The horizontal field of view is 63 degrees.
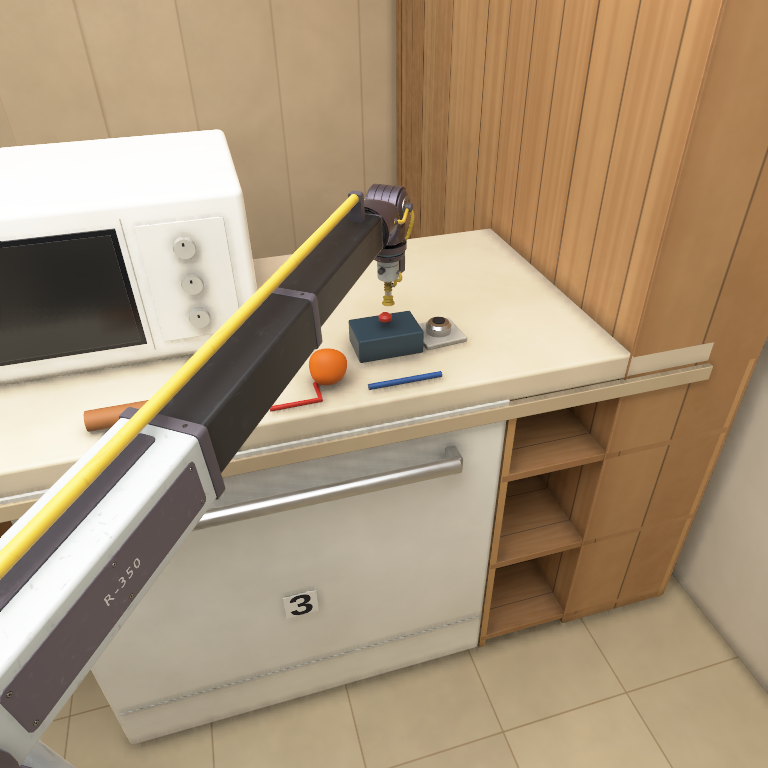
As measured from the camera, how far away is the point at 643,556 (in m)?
1.66

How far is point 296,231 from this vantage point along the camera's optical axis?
8.316 feet

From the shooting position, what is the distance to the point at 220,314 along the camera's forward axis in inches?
46.94

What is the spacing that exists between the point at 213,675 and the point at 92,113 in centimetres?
182.1

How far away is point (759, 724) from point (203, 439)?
5.307 feet

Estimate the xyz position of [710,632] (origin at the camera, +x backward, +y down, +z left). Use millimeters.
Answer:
(-1712, 684, -898)

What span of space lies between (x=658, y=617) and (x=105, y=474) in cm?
167.7

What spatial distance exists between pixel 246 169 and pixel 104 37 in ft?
1.96

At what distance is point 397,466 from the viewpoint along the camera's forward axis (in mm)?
1207

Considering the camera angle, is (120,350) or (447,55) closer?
(120,350)

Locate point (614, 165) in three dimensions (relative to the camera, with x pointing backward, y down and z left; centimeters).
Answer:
(-116.3, -40.8, -43.1)

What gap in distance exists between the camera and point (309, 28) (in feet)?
7.02

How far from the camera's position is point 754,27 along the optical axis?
0.90 m

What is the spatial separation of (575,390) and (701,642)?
0.96 m

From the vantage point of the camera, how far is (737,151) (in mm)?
1015

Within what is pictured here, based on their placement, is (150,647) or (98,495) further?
(150,647)

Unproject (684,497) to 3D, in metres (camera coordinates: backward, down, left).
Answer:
(-1.549, 0.283, -0.748)

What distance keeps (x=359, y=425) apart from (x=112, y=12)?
171.0cm

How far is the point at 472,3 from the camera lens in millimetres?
1606

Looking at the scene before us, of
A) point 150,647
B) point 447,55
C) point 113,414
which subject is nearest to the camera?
point 113,414

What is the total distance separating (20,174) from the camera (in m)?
1.16

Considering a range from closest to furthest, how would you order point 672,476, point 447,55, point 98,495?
point 98,495, point 672,476, point 447,55

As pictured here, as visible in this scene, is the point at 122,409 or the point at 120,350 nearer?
the point at 122,409
